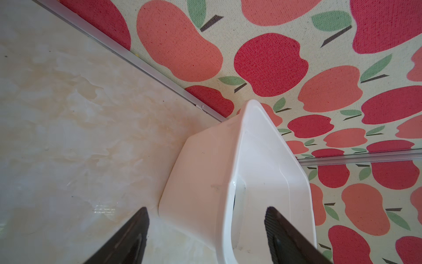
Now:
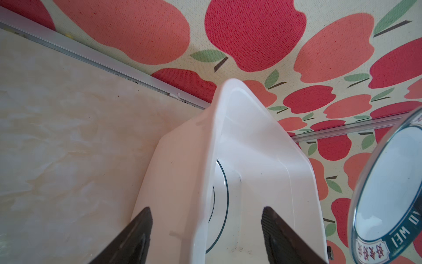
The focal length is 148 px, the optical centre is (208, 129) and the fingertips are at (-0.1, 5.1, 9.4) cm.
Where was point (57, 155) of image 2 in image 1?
[124, 135]
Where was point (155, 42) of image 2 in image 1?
[195, 66]
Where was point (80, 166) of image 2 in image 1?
[136, 146]
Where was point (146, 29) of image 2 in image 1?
[192, 57]
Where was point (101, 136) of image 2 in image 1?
[150, 128]
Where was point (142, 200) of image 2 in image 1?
[171, 182]
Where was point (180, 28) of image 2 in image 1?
[216, 60]
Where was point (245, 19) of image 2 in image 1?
[263, 60]
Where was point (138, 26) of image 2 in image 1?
[187, 55]
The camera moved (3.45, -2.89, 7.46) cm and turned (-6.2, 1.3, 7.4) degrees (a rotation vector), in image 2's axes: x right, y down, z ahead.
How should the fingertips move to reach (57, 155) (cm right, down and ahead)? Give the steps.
In image 1: (124, 135)
Lens distortion: small
Without the rotation = (124, 135) rotated by (6.2, -1.3, -7.4) degrees = (120, 130)
Shift in x = 120 − 57 = 63 px
Pixels from centre = 120 − 208 = -88 px
Depth = (focal length × move right − pixels from centre × move ahead) ÷ shift = (148 × 3.45 − (-88) × 7.46) ÷ 63 = (510.6 − (-656.48)) ÷ 63 = 1167.08 ÷ 63 = 18.5 cm
Right of the camera ≈ -18.9 cm
Down from the camera ≈ 3.1 cm
From the fingertips = (right, down, depth) − fingertips = (-18.9, 3.1, 18.5) − (-0.1, 5.1, 9.4) = (-18.8, -2.0, 9.1) cm
Is that point where the fingertips would close? no
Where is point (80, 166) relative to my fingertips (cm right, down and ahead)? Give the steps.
In image 1: (136, 146)
Lens distortion: small
Without the rotation = (136, 146) rotated by (6.2, -1.3, -7.4) degrees = (134, 139)
Shift in x = 134 − 80 = 54 px
Pixels from centre = 134 − 208 = -74 px
Depth = (focal length × move right − pixels from centre × move ahead) ÷ shift = (148 × 3.45 − (-74) × 7.46) ÷ 54 = (510.6 − (-552.04)) ÷ 54 = 1062.64 ÷ 54 = 19.7 cm
Right of the camera ≈ -17.1 cm
Down from the camera ≈ 4.7 cm
From the fingertips = (right, down, depth) − fingertips = (-17.1, 4.7, 19.7) − (-0.1, 5.1, 9.4) = (-17.0, -0.4, 10.3) cm
Is that point where the fingertips would close? no
